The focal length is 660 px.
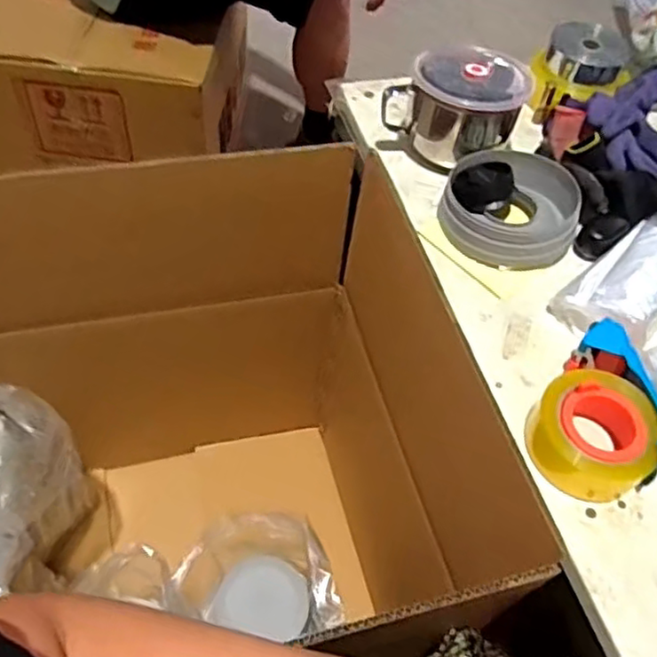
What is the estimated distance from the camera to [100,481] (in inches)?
45.39

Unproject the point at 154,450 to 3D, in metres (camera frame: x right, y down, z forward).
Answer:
(-0.338, 0.237, 1.274)

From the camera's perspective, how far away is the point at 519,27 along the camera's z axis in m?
2.26

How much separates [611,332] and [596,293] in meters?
0.06

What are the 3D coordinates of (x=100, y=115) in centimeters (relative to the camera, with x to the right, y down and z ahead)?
(-44.4, -41.5, 128.2)

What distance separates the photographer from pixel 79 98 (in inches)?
49.13

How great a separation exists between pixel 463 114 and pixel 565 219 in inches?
6.94

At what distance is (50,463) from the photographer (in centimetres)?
82.3

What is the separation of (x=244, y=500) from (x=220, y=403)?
19.1cm

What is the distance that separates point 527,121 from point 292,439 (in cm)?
67.1

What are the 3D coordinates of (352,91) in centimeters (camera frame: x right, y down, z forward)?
(3.3, -33.2, 92.3)

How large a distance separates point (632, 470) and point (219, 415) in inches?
33.23

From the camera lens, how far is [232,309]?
118.7 cm

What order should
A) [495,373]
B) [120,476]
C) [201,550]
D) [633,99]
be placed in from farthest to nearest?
1. [120,476]
2. [633,99]
3. [201,550]
4. [495,373]

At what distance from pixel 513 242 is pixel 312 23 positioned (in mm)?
857

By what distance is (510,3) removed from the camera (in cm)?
223.5

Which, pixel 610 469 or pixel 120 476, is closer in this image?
pixel 610 469

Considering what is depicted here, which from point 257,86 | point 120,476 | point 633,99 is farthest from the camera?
point 257,86

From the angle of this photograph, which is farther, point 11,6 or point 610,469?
point 11,6

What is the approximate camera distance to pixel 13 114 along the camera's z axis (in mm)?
1245

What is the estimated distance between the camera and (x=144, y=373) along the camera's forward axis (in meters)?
1.24

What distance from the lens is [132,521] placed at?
3.738 feet

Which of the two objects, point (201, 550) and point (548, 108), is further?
point (548, 108)
